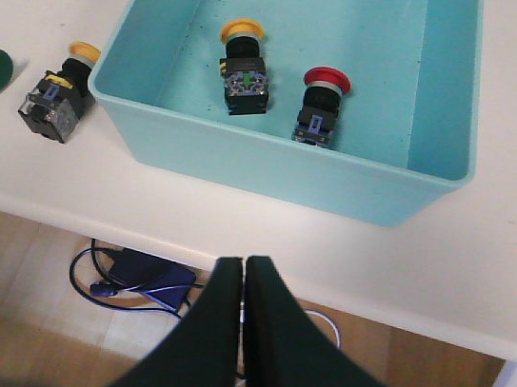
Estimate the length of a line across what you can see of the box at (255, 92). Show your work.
Physical size ~ 24.0 cm
Endpoints: (92, 92), (476, 92)
Apparent size = 476 - 92 = 384 px
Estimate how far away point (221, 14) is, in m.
0.449
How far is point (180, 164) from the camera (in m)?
0.356
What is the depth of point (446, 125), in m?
0.326
